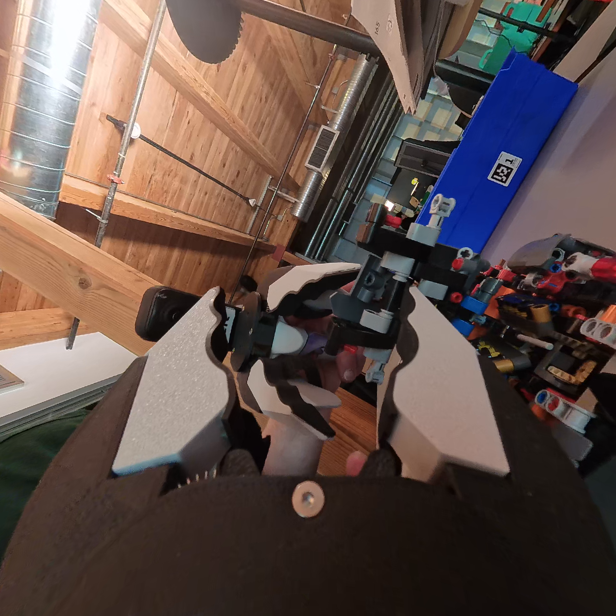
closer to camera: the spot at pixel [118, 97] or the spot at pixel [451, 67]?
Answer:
The spot at pixel [451, 67].
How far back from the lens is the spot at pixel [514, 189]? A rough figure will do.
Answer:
39 centimeters.
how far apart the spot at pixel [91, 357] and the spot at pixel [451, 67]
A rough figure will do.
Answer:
305 centimeters.
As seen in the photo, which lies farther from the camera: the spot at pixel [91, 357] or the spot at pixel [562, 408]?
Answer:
The spot at pixel [91, 357].
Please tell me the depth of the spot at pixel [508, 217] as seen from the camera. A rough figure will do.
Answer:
36 centimeters.
